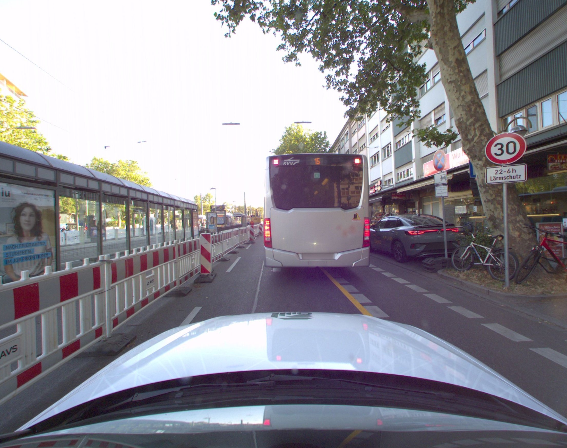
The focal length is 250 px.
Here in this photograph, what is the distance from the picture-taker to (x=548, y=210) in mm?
13232

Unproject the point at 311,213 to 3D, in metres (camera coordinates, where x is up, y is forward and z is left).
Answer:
(0.24, 5.78, -0.66)

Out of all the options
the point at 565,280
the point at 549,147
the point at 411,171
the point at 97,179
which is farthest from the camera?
the point at 411,171

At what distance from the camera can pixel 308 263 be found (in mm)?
5788

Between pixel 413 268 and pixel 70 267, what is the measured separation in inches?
302

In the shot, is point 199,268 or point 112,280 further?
point 199,268

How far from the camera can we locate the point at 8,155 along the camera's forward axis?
4.56 meters

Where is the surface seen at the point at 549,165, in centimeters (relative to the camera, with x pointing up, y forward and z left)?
(183, 766, -839)

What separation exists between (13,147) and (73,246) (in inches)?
165

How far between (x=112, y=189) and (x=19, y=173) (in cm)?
280

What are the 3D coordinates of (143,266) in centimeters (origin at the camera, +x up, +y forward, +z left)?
(-64, 395, 218)

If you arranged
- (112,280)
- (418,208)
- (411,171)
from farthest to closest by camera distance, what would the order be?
(411,171), (418,208), (112,280)

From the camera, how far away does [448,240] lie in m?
7.57

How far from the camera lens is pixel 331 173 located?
19.1ft

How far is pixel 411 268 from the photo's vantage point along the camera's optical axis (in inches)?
289

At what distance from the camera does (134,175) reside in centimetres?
5727

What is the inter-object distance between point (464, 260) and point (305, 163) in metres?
4.71

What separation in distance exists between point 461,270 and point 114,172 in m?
69.6

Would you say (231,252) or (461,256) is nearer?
(461,256)

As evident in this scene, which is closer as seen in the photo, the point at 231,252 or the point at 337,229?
the point at 337,229

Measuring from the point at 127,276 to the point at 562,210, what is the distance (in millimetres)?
21784

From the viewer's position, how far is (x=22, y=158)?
4.83 m

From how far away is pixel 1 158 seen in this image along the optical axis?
4.34m
